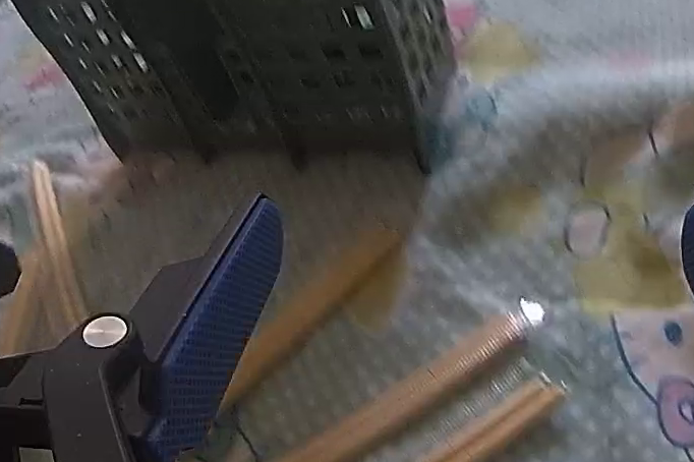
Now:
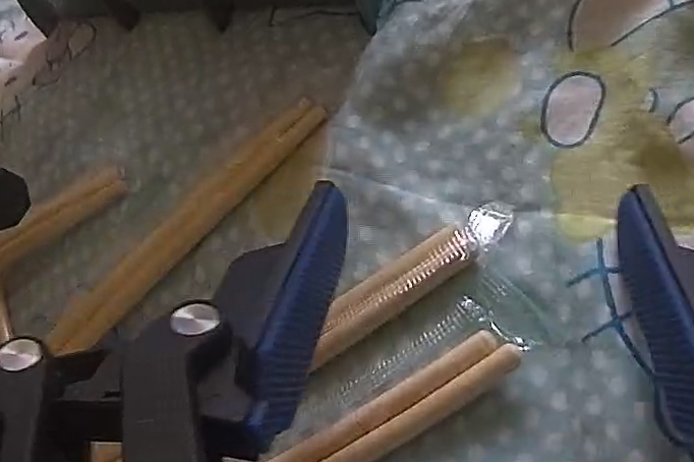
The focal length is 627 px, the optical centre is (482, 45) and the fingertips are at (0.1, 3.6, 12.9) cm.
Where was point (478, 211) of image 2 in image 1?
[524, 302]
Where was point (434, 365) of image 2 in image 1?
[501, 408]
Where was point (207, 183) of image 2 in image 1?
[308, 290]
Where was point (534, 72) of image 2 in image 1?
[558, 205]
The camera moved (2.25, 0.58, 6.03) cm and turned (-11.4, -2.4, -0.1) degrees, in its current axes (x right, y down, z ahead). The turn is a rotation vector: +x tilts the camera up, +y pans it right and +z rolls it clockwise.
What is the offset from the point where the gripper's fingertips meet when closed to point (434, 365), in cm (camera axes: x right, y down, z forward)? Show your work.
Match in image 1: (501, 408)
Lens distortion: too large to triangulate
Estimated depth ≈ 11.1 cm
Right of the camera ≈ -1.0 cm
Down from the camera ≈ 6.3 cm
From the fingertips = (right, down, depth) - fingertips = (-1.0, 6.3, 11.1) - (0.1, 3.6, 12.9) = (-1.1, 2.7, -1.8) cm
Between the fingers? no
